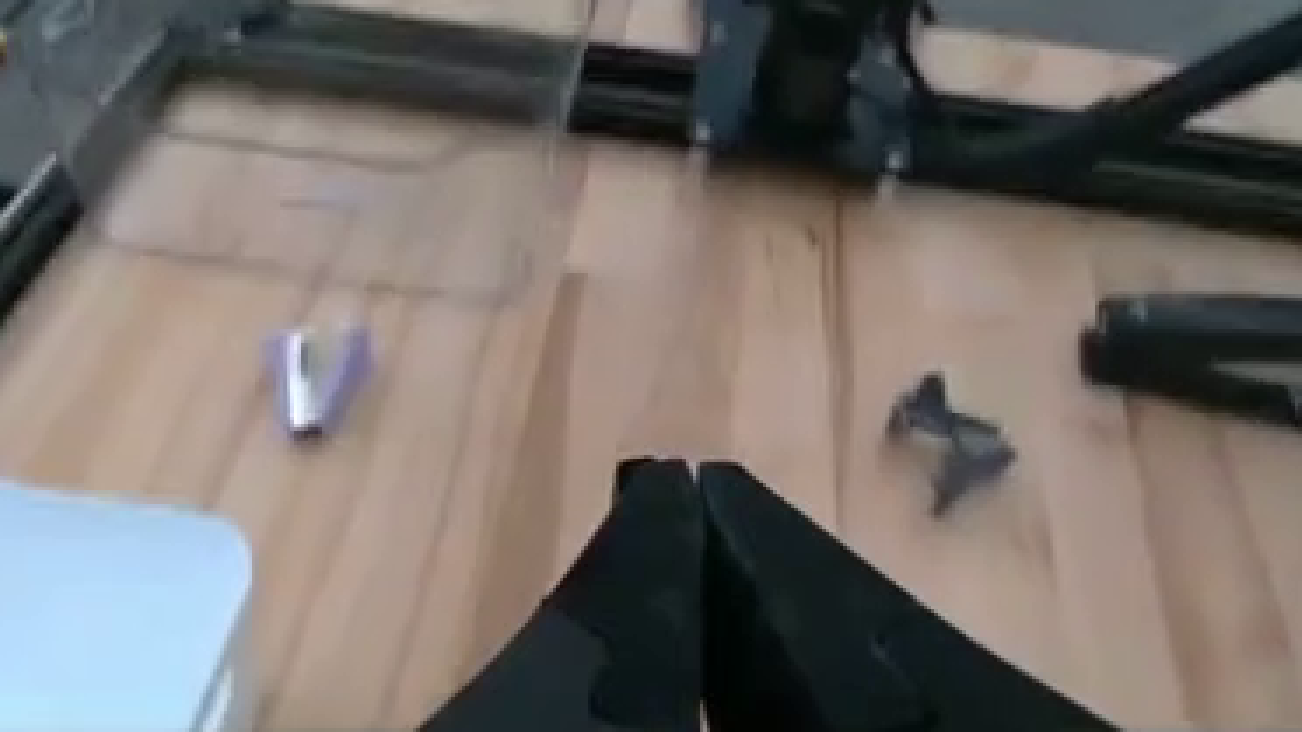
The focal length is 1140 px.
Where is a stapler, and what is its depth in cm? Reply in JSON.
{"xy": [1167, 344], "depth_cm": 52.5}
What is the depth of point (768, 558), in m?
0.083
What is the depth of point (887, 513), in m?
0.485
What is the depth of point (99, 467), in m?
0.471
